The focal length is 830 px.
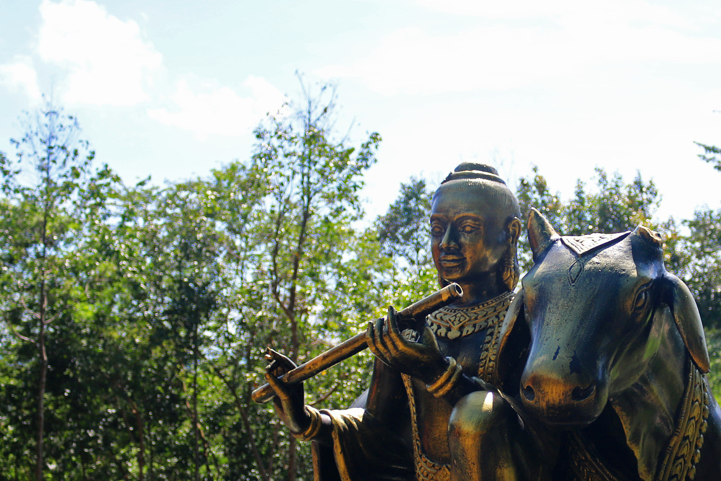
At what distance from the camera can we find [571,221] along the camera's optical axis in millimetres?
15474

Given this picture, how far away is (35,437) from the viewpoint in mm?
14484

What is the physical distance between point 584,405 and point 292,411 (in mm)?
1044

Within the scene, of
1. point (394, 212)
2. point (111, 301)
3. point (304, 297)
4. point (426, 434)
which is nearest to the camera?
point (426, 434)

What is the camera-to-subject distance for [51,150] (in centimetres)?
1316

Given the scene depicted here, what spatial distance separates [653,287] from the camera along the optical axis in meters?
1.98

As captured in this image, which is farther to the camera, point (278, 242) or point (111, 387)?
point (111, 387)

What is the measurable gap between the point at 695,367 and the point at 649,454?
26cm

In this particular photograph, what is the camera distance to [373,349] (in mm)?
2308

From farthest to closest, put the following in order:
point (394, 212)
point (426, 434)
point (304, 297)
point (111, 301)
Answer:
point (394, 212) > point (111, 301) > point (304, 297) > point (426, 434)

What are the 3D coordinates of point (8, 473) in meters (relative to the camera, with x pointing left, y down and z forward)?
(5.98, 4.01, 14.70)

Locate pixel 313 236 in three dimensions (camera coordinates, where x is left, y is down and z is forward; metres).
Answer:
(0.65, -0.04, 12.03)

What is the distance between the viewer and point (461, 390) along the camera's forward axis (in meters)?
2.29

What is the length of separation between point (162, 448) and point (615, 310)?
1482 centimetres

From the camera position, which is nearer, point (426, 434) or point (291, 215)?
point (426, 434)

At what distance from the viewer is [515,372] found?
226 cm

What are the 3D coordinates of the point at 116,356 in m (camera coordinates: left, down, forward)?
(3.97, 1.92, 14.08)

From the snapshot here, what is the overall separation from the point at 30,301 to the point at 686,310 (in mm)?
13210

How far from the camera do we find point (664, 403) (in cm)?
200

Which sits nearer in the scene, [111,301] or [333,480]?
[333,480]

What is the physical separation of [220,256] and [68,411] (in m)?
4.05

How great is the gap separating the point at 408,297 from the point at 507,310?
7900mm

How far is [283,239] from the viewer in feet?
40.1
